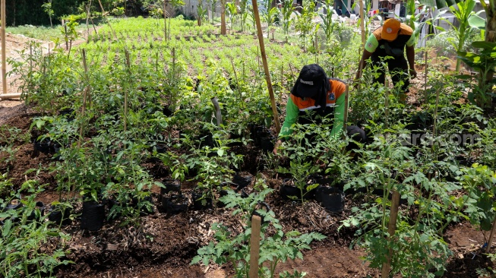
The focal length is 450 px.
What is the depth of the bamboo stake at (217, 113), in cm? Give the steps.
Edges: (213, 97), (220, 125)
Real size ≈ 28.0 cm
Size in the image = sqrt((220 - 213)^2 + (125 - 97)^2) = 29 px
Depth = focal length * real size / size in the image = 450 * 28.0 / 29 = 434.5 cm
